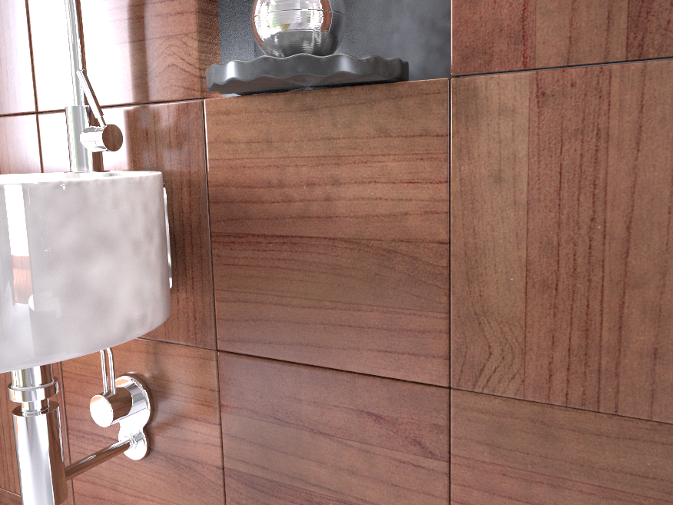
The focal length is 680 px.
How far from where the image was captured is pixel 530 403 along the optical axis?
2.22ft

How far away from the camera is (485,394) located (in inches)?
27.5

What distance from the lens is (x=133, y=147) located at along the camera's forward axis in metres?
0.90

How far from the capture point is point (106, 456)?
0.92 metres

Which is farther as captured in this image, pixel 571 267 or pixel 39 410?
pixel 39 410

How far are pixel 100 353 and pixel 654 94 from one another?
0.79 metres

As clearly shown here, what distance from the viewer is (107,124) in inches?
33.1

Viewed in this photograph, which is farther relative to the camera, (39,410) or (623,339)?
(39,410)

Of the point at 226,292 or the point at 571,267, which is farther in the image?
the point at 226,292

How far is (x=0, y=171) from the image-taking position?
105cm

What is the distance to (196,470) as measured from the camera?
93 centimetres

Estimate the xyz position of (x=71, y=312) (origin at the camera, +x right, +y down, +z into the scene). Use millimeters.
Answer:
(-247, 56, 626)

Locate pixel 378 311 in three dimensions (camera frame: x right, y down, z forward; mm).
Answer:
(46, 65, 747)

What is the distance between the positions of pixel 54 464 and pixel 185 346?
21 cm

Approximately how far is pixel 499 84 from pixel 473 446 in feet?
1.20

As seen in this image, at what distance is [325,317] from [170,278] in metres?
0.21

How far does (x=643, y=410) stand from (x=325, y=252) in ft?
1.17

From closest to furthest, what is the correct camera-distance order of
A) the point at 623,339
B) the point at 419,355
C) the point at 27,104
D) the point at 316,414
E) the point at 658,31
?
1. the point at 658,31
2. the point at 623,339
3. the point at 419,355
4. the point at 316,414
5. the point at 27,104

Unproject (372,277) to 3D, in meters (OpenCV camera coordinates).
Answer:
(0.04, 0.03, 0.74)

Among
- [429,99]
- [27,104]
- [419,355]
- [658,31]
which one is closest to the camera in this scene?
[658,31]

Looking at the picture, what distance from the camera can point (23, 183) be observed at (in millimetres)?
587

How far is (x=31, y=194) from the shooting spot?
592 millimetres

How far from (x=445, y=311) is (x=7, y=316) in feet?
1.37
